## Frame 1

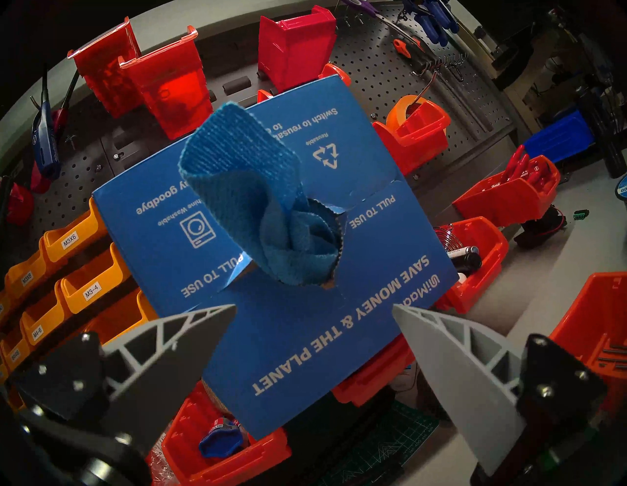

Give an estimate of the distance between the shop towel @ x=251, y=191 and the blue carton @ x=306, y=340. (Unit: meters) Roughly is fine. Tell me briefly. Somewhere around 0.09 m.
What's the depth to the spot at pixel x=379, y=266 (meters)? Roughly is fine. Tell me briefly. Maybe 0.16 m.
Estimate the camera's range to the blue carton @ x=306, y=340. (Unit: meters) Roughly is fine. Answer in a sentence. It's about 0.14 m away.
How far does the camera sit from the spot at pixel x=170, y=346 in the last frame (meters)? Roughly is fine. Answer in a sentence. It's roughly 0.07 m from the lens.
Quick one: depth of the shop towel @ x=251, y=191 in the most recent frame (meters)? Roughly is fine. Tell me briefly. Around 0.10 m.
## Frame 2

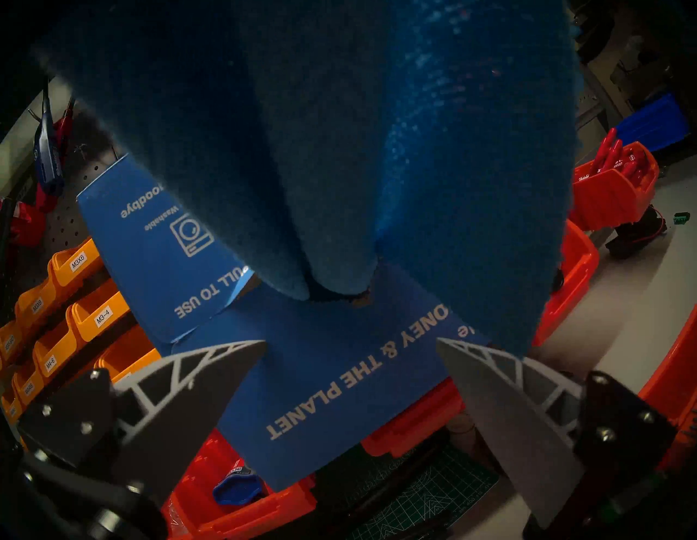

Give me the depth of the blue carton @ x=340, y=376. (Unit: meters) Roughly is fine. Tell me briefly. 0.12 m or so.
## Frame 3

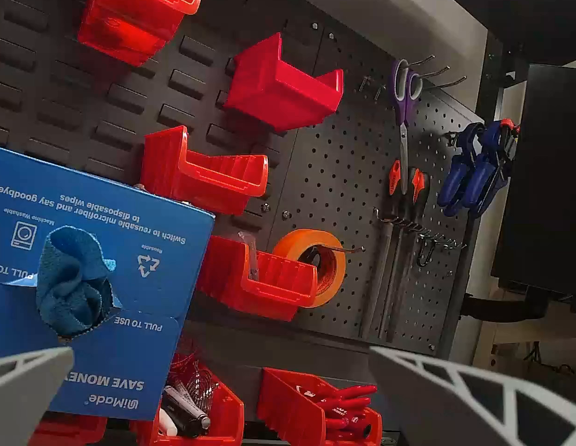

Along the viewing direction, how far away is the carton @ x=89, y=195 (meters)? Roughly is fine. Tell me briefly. Depth: 0.31 m.
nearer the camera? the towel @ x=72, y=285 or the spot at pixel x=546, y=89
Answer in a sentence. The towel @ x=72, y=285 is closest.
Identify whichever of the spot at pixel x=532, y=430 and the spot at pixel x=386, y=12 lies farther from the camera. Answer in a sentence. I think the spot at pixel x=386, y=12.
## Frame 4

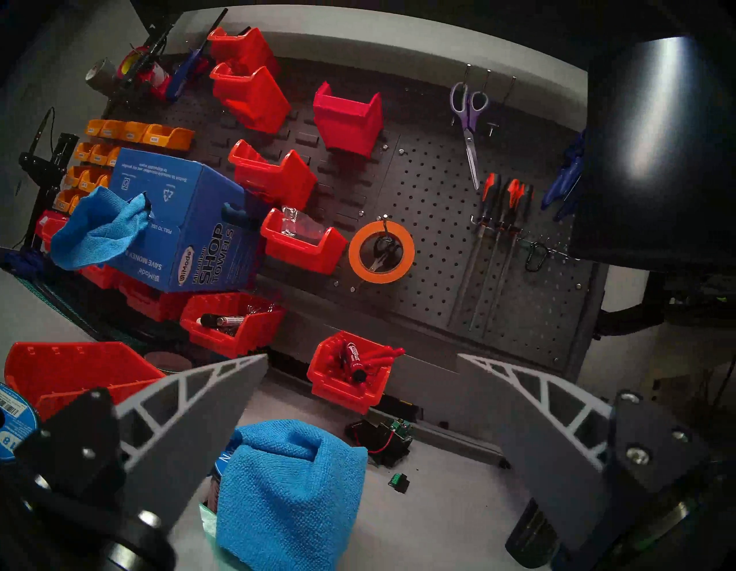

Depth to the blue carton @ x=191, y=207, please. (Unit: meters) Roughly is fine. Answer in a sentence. It's about 0.35 m away.
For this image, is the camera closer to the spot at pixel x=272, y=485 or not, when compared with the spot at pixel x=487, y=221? yes
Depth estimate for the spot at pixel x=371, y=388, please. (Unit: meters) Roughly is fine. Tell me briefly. Somewhere near 0.38 m.
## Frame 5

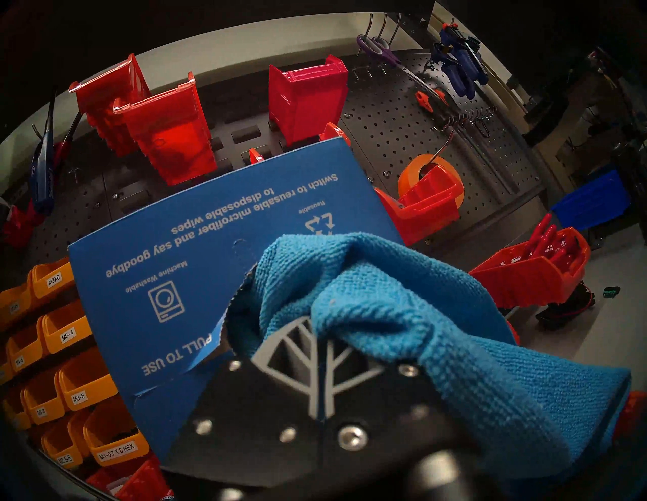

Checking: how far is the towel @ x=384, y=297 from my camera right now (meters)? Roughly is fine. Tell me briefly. About 0.09 m from the camera.
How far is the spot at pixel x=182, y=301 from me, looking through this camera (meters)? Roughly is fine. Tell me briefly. 0.12 m, roughly.
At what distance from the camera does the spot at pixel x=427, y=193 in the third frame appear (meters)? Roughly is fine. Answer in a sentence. The camera is 0.84 m from the spot at pixel x=427, y=193 in the third frame.
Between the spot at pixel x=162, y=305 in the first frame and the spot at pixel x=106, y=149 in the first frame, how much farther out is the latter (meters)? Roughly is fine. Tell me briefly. Around 0.23 m deeper.
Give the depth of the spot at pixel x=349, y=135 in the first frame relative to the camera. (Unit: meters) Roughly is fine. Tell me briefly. Depth: 0.16 m.
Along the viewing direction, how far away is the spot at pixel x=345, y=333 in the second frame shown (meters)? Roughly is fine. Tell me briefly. Somewhere near 0.12 m.
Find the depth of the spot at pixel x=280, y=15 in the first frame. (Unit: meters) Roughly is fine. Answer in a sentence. I'd say 0.60 m.
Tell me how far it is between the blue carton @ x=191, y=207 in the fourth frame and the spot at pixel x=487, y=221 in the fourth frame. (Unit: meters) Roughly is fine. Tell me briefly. Somewhere around 0.49 m.
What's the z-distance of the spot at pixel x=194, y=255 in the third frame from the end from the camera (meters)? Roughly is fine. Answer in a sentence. It's about 0.36 m away.
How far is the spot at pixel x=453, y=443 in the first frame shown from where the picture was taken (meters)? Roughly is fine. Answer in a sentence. I'd estimate 0.19 m.
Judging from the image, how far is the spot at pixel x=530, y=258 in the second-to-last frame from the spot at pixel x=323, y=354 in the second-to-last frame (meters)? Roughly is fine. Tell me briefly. Around 0.42 m, point to point.
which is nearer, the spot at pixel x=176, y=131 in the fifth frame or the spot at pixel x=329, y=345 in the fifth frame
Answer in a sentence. The spot at pixel x=329, y=345 in the fifth frame is in front.
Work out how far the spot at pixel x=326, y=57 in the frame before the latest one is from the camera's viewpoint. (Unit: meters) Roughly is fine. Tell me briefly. Depth: 0.73 m.
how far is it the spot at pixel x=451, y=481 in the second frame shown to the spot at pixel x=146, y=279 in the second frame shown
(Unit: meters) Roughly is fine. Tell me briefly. Straight line: 0.29 m.
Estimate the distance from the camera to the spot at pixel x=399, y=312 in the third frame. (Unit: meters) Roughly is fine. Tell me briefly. About 0.81 m.
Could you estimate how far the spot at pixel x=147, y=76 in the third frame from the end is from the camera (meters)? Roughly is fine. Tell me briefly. 0.57 m.
